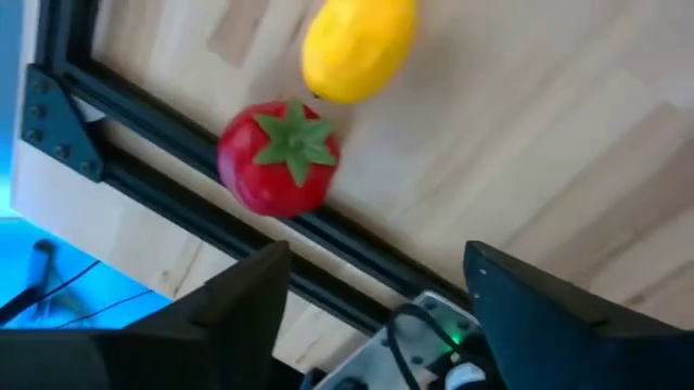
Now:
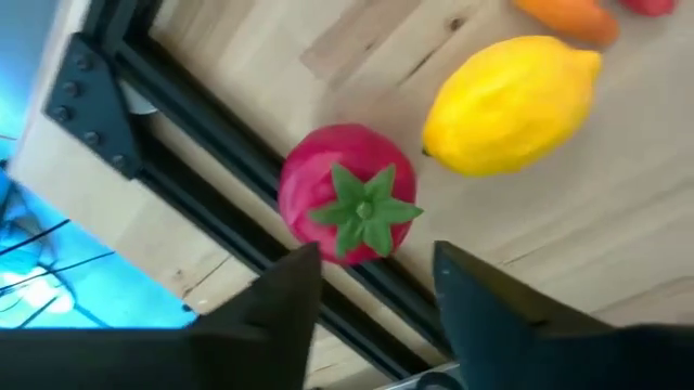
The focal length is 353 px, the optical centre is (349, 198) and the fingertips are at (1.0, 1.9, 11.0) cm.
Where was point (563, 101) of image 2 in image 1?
[383, 14]
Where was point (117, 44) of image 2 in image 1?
[63, 65]
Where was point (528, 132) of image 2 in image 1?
[364, 46]
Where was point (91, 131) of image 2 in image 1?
[58, 145]
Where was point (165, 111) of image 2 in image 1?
[114, 115]
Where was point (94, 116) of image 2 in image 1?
[58, 132]
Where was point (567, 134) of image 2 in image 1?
[400, 43]
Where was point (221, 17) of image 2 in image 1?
[140, 30]
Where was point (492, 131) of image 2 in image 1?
[339, 53]
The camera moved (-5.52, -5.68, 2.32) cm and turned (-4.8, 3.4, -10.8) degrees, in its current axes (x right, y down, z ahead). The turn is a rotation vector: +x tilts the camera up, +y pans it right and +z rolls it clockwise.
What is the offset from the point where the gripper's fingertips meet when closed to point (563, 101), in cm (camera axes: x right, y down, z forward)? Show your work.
Same point in image 1: (383, 14)
Lens distortion: small
With the camera's turn undone = (383, 14) rotated by (4.8, -3.4, 10.8) degrees = (401, -16)
Shift in x = 401 - 563 = -162 px
Pixels from centre = 401 - 349 = 52 px
Depth = (focal length * move right - pixels from centre * move ahead) / shift = (353 * (-5.52) - 52 * 2.32) / (-162) = (-1948.56 - 120.64) / (-162) = -2069.2 / (-162) = 12.8 cm
Right of the camera ≈ 7.9 cm
Down from the camera ≈ -3.6 cm
Offset = (right, down, depth) - fingertips = (7.9, -3.6, 12.8) - (1.0, 1.9, 11.0) = (6.9, -5.5, 1.8) cm
Between the fingers? no
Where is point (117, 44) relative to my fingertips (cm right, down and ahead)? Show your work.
Same point in image 1: (63, 65)
Lens distortion: small
With the camera's turn undone = (63, 65) rotated by (4.8, -3.4, 10.8) degrees = (49, -37)
Shift in y = -37 - 44 = -81 px
Pixels from centre = -37 - 198 = -235 px
Depth = (focal length * move down - pixels from centre * move ahead) / shift = (353 * (-5.68) - (-235) * 2.32) / (-81) = (-2005.04 - (-545.2)) / (-81) = -1459.84 / (-81) = 18.0 cm
Right of the camera ≈ -12.0 cm
Down from the camera ≈ -7.9 cm
Offset = (right, down, depth) - fingertips = (-12.0, -7.9, 18.0) - (1.0, 1.9, 11.0) = (-13.0, -9.8, 7.0) cm
Between the fingers? no
